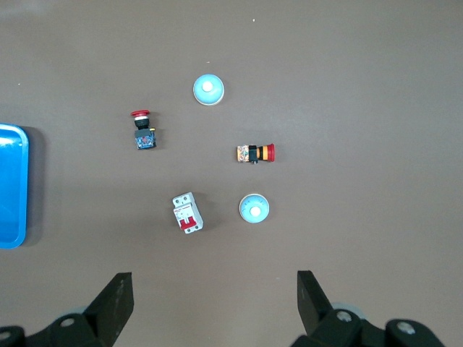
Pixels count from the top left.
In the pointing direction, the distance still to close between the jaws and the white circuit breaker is 379 millimetres.
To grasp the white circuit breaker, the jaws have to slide left.
